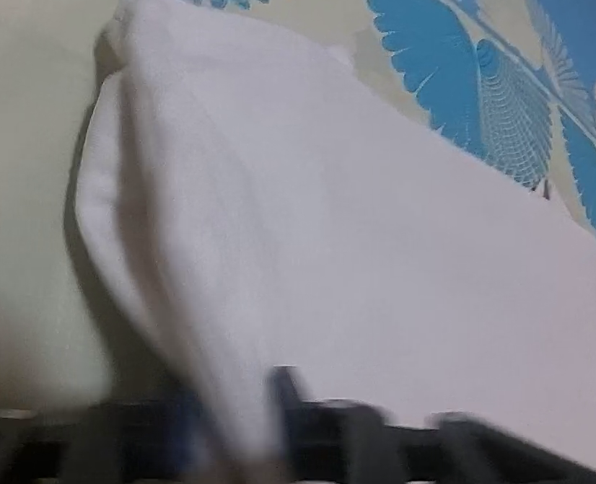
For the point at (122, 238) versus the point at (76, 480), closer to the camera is the point at (76, 480).
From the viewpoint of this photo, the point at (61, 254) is 7.0 in away.
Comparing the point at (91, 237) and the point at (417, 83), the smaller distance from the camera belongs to the point at (91, 237).
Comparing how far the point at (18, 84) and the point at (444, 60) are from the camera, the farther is the point at (444, 60).
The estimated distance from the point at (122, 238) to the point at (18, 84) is 3.0 in.
